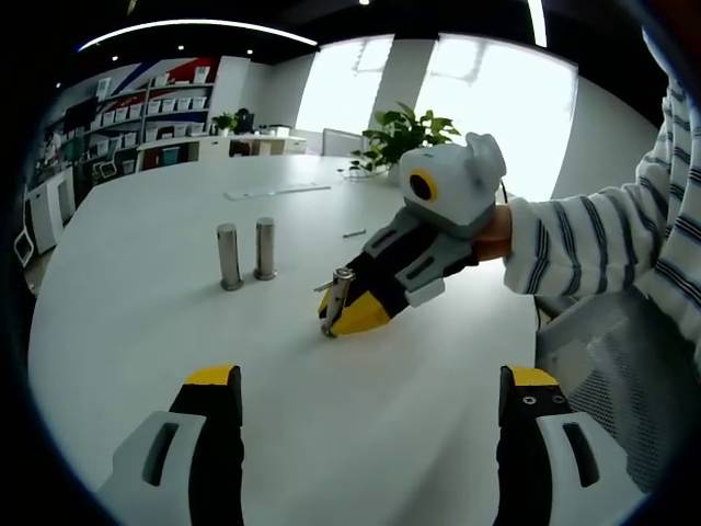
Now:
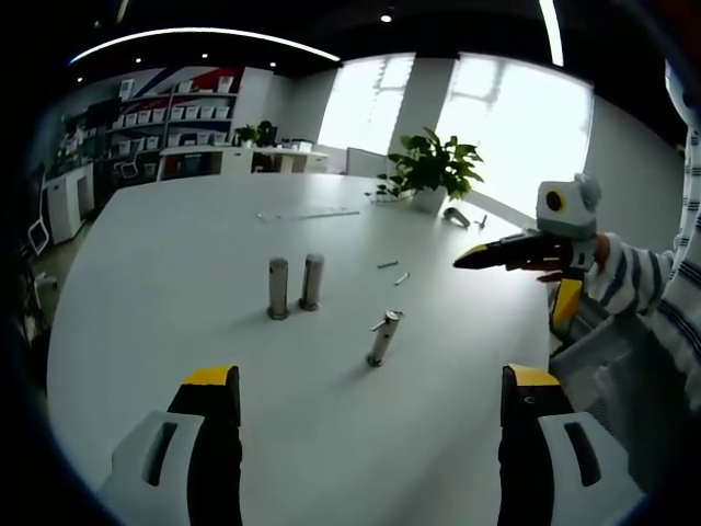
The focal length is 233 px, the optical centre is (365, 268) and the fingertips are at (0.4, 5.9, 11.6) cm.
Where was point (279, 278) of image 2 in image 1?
[227, 245]
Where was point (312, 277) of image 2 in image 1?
[264, 243]
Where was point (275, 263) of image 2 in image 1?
[222, 229]
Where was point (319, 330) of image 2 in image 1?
[273, 298]
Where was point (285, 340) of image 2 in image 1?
[238, 310]
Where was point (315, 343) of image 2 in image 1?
[268, 312]
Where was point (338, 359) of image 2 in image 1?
[291, 328]
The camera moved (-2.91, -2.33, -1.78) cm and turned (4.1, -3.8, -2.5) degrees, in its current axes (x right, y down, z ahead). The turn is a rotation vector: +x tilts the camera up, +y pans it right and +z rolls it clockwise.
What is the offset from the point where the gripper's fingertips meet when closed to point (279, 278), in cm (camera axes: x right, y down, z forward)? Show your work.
In image 1: (227, 245)
Lens distortion: too large to triangulate
Depth: about 21.4 cm
Right of the camera: about -8.4 cm
Down from the camera: about 1.0 cm
Offset = (right, down, depth) - fingertips = (-8.4, 1.0, 21.4) - (0.4, 5.9, 11.6) = (-8.8, -4.9, 9.8) cm
Is that point where the fingertips would close? no
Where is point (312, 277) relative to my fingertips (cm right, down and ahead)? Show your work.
In image 1: (264, 243)
Lens distortion: too large to triangulate
Depth: about 24.4 cm
Right of the camera: about -5.7 cm
Down from the camera: about 1.0 cm
Offset = (right, down, depth) - fingertips = (-5.7, 1.0, 24.4) - (0.4, 5.9, 11.6) = (-6.1, -4.9, 12.8) cm
Is that point where the fingertips would close? no
